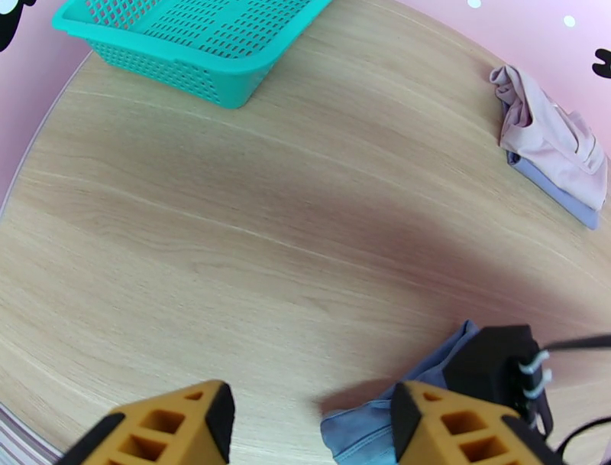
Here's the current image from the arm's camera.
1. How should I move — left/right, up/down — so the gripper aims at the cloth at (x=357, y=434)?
right by 3.4 centimeters, down by 13.9 centimeters
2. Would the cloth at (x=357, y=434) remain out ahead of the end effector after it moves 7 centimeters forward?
no
